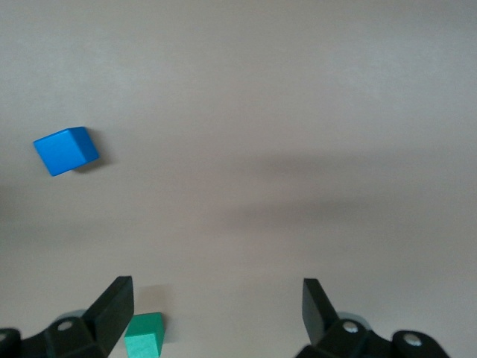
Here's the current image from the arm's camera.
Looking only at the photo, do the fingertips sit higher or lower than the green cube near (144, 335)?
In the photo, the fingertips appear higher than the green cube near (144, 335).
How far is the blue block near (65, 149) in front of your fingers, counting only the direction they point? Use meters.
Around 0.214 m forward.
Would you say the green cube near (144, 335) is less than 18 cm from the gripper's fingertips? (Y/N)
N
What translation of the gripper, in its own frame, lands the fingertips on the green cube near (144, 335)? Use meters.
Move 0.137 m to the left, 0.216 m down and 0.262 m forward.
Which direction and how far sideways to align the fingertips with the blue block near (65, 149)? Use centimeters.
Maybe 21.0 cm to the left.
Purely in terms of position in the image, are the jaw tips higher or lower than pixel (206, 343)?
In the image, the jaw tips appear higher than pixel (206, 343).
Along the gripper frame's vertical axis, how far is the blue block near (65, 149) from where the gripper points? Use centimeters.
It's 7.5 cm up in the gripper's frame.
